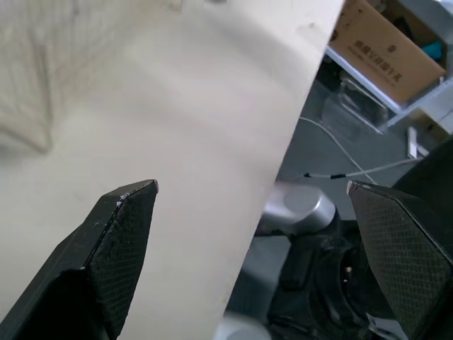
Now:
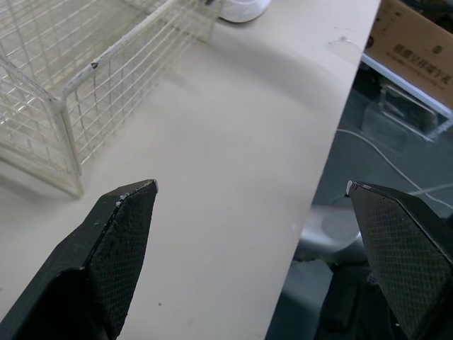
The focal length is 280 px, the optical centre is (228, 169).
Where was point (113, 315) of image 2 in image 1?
on the gripper
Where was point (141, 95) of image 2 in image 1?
[116, 57]
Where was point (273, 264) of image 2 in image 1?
[242, 223]
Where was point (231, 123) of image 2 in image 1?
[206, 93]
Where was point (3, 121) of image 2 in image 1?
out of view
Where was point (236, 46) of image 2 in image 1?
[211, 19]
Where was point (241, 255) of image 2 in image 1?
[212, 214]
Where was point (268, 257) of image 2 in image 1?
[237, 217]
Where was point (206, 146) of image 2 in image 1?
[181, 112]
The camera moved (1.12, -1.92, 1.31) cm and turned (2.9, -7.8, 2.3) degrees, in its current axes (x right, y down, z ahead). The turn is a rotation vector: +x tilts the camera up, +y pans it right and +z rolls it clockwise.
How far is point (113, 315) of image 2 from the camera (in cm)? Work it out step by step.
In image 1: it moves with the camera, so can't triangulate
Depth ≈ 6.5 cm
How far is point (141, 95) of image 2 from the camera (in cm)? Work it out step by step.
In image 1: (116, 57)
Lens distortion: small
Corrected for the turn = (116, 57) rotated by (-2.9, 7.8, -2.3) degrees = (156, 81)
Shift in x = 156 − 141 = 15 px
Pixels from centre = 156 − 228 = -72 px
Depth = (focal length × move right − pixels from centre × move ahead) / shift = (280 × 1.12 − (-72) × 1.31) / 15 = (313.6 − (-94.32)) / 15 = 407.92 / 15 = 27.2 cm
